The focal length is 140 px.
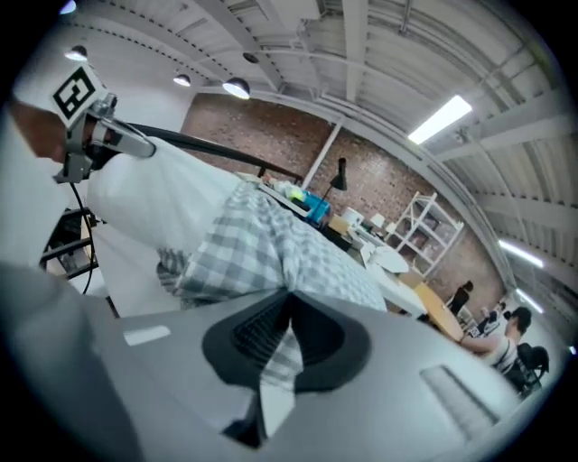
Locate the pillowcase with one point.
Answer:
[270,243]

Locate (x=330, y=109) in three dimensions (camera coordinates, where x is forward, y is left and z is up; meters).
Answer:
(2.281, -0.829, 2.425)

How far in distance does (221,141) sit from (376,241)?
4.711 meters

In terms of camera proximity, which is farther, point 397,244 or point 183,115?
point 183,115

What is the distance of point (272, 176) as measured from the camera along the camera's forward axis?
10.492ft

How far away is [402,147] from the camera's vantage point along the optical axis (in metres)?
2.094

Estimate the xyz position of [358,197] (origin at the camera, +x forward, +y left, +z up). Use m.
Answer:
(2.647, -1.434, 0.596)

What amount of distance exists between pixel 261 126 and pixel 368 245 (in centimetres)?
360.8

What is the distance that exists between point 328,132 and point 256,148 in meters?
1.815

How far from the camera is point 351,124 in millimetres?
2333

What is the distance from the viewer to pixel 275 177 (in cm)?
317.9

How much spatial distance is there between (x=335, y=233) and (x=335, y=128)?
264.1 cm

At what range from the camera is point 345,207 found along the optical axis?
278.3cm

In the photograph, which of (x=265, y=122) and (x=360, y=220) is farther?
(x=265, y=122)

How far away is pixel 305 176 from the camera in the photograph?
2.941 metres

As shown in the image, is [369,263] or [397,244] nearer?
[369,263]

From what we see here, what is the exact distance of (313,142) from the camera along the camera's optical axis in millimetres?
2719

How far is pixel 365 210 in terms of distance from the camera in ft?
8.719

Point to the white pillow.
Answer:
(172, 198)
